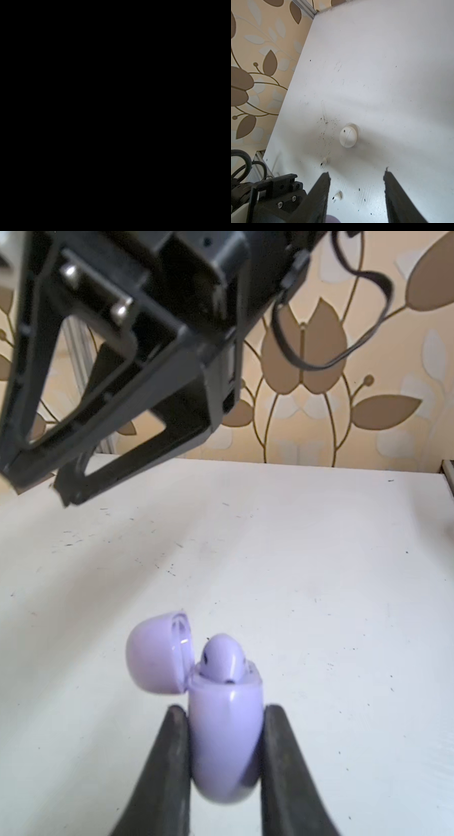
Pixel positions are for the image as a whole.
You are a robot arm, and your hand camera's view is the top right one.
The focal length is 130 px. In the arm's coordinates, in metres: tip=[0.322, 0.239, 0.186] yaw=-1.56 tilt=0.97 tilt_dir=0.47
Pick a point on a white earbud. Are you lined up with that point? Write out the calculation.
White earbud: at (324, 161)
Going straight down, the gripper lands at: (407, 166)
Offset right in the picture: about -0.218 m
Offset up in the picture: about 0.009 m
Picture right, in the arm's axes = (cos(yaw), sin(yaw)) = (cos(-1.56), sin(-1.56)) = (0.011, -1.000)
Picture up, in the arm's axes = (-sin(yaw), cos(yaw)) = (1.000, 0.011)
Move = offset right * picture right + offset up * picture up = -0.218 * (0.011, -1.000) + 0.009 * (1.000, 0.011) = (0.007, 0.218) m
Target = tip + move = (0.322, 0.239) + (0.007, 0.218) = (0.329, 0.457) m
Distance to move = sqrt(0.007^2 + 0.218^2) = 0.218 m
Lined up (within 0.02 m)? 0.218 >= 0.02, so no
